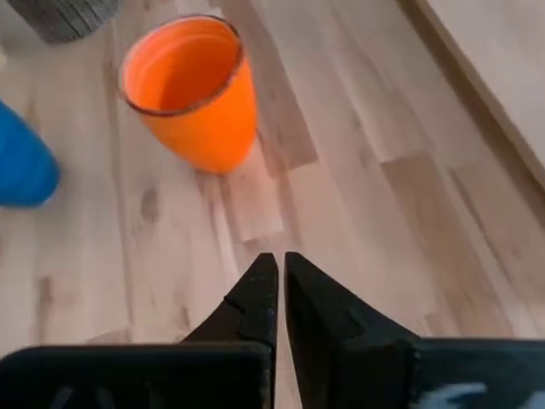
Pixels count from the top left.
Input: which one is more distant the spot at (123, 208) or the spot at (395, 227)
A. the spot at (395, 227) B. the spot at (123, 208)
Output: B
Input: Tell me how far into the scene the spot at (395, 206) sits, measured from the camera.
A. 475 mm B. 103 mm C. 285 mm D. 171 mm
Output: C
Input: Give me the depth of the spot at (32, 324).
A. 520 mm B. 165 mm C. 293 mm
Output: C
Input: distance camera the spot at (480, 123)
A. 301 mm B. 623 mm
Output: A
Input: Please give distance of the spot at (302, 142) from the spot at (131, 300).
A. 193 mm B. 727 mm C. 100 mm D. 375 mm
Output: A
